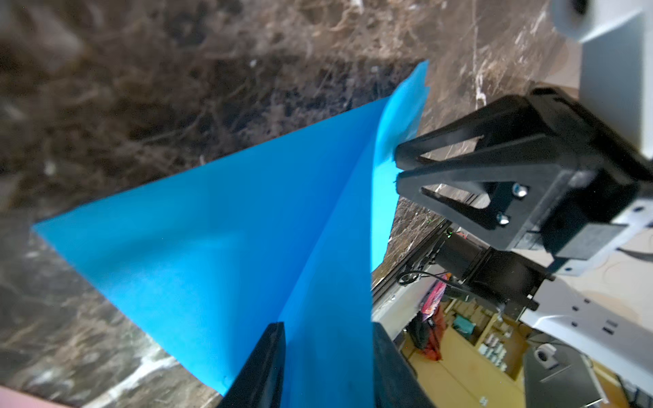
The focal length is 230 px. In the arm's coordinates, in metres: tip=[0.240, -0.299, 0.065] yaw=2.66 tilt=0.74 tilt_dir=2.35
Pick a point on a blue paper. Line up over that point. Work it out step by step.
Blue paper: pixel (250, 241)
Spot straight below the gripper: (260, 253)
Error right in the picture: about -0.003 m
Error up in the picture: about 0.013 m
Picture right, in the arm's axes = (cos(yaw), sin(yaw)) = (cos(2.66), sin(2.66)) = (-0.886, 0.463)
Picture up, in the arm's axes = (-sin(yaw), cos(yaw)) = (-0.463, -0.886)
Move = error right * picture right + error up * picture up = -0.003 * (-0.886, 0.463) + 0.013 * (-0.463, -0.886) = (-0.003, -0.013) m
New position = tip + move = (0.240, -0.299) + (-0.003, -0.013) = (0.237, -0.312) m
Length of the move = sqrt((-0.003)^2 + (-0.013)^2) = 0.013 m
Lined up before moving (within 0.02 m)? 0.013 < 0.02, so yes
